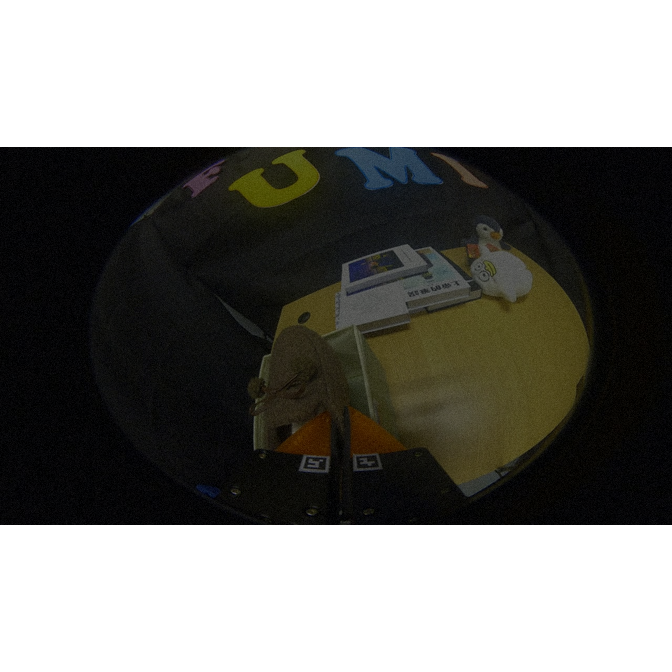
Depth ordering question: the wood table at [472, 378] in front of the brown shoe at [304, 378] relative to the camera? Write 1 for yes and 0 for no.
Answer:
0
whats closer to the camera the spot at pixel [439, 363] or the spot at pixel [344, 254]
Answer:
The spot at pixel [439, 363]
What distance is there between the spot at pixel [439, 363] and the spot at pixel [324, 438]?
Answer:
12.1 inches
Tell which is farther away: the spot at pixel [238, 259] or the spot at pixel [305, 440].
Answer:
The spot at pixel [238, 259]
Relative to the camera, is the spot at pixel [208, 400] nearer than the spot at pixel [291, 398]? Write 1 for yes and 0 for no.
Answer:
0
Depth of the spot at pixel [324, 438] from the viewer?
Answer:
3.7 inches
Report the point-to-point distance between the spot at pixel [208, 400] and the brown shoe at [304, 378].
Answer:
29.4 inches
